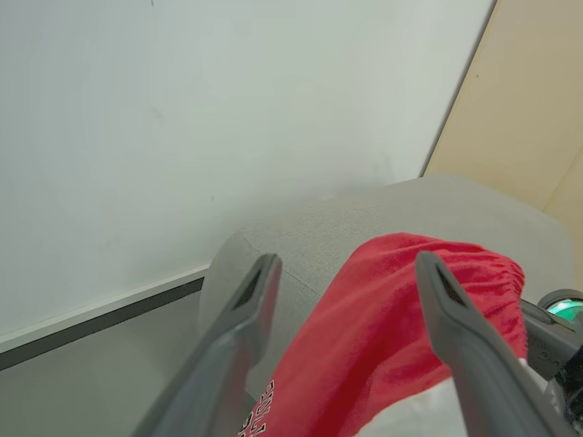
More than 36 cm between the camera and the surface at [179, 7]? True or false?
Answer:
True.
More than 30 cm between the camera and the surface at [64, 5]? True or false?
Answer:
True.
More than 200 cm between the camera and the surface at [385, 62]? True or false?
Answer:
False.
